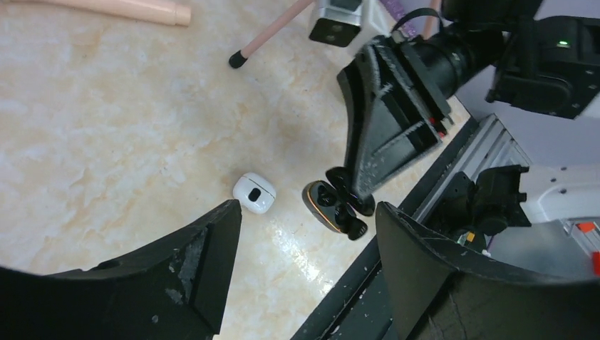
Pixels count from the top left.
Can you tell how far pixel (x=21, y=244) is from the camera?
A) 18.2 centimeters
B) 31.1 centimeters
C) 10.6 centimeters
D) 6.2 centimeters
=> B
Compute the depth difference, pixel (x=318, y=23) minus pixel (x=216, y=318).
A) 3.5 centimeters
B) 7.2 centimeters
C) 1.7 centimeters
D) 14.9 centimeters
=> D
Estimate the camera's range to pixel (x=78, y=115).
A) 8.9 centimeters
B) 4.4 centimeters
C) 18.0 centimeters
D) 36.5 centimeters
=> D
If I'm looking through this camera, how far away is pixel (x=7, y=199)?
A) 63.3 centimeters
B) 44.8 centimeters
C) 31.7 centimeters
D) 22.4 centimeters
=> C
